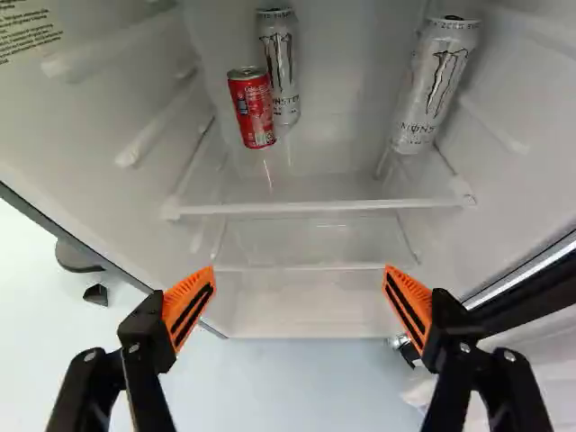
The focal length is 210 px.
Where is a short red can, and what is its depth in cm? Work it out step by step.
Position in the image: (253, 108)
Edge pixels: (234, 111), (273, 104)
Apparent size = √((273 − 234)² + (111 − 104)²) = 40 px
Actual size ≈ 5.5 cm
Distance from the camera = focal length × actual size ÷ apparent size = 210 × 5.5 ÷ 40 = 28.9 cm
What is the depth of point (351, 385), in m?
0.473
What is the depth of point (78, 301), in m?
0.610
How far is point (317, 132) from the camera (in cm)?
46.4
